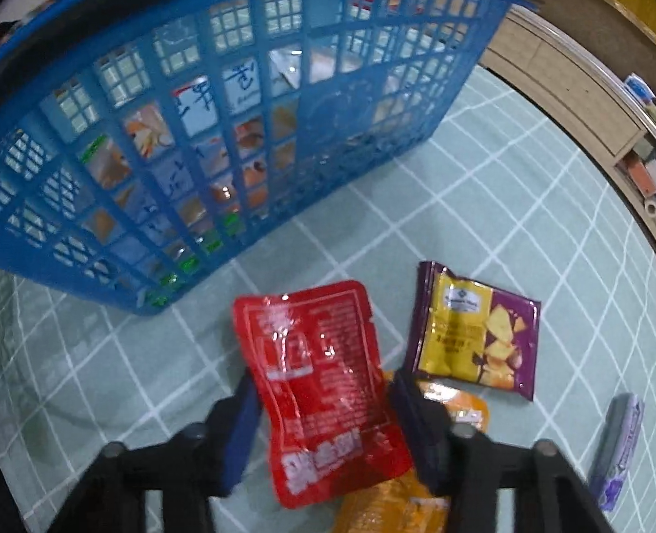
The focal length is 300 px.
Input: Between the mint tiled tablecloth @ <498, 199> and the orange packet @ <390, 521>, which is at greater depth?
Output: the mint tiled tablecloth
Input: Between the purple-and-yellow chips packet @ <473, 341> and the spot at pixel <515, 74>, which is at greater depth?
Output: the spot at pixel <515, 74>
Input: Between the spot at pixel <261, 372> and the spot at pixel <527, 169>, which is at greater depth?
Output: the spot at pixel <527, 169>
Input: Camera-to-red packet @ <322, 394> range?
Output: 11.1 centimetres
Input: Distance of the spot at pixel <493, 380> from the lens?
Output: 11.3 centimetres
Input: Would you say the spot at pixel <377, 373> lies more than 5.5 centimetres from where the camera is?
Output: yes
